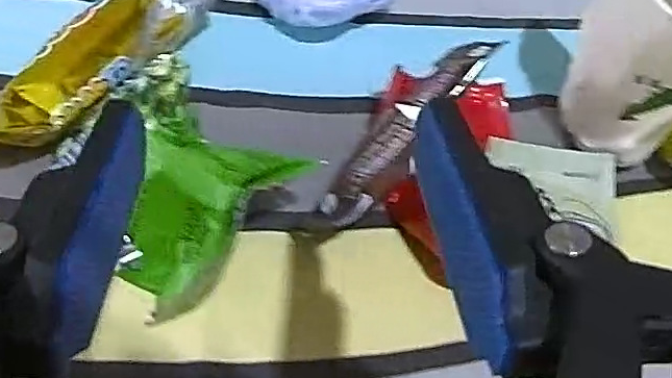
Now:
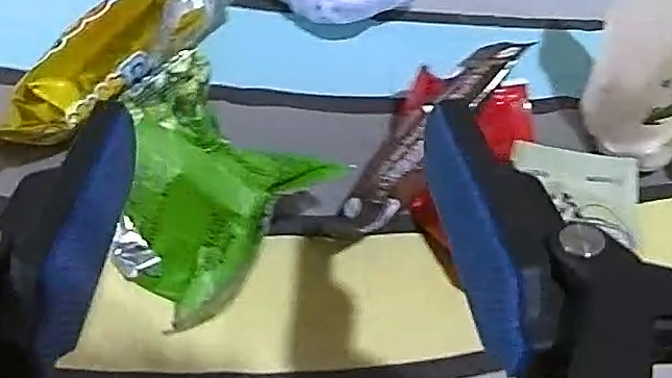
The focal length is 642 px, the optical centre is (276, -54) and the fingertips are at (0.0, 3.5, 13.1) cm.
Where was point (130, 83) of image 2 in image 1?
[114, 87]
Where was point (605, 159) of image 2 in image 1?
[582, 155]
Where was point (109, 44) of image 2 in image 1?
[95, 49]
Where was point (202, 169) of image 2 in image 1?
[180, 167]
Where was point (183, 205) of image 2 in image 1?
[162, 201]
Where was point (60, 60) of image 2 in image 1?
[47, 65]
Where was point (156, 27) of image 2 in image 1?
[139, 33]
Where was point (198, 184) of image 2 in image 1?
[176, 181]
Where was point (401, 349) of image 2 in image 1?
[382, 342]
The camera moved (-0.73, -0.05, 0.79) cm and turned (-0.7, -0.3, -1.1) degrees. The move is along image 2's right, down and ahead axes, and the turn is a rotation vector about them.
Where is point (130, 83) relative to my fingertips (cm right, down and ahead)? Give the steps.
Match in image 1: (114, 87)
Lens distortion: too large to triangulate
Estimated depth ≈ 19.4 cm
Right of the camera ≈ -4.5 cm
Down from the camera ≈ 4.3 cm
From the fingertips = (right, down, depth) - fingertips = (-4.5, 4.3, 19.4) - (0.0, 3.5, 13.1) = (-4.5, 0.8, 6.3) cm
If I closed now, would that point be between the fingertips? no
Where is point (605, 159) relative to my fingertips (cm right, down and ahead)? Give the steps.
Match in image 1: (582, 155)
Lens distortion: too large to triangulate
Estimated depth ≈ 21.1 cm
Right of the camera ≈ 12.5 cm
Down from the camera ≈ 8.1 cm
From the fingertips = (right, down, depth) - fingertips = (12.5, 8.1, 21.1) - (0.0, 3.5, 13.1) = (12.5, 4.6, 8.0) cm
If I closed now, would that point be between the fingertips? no
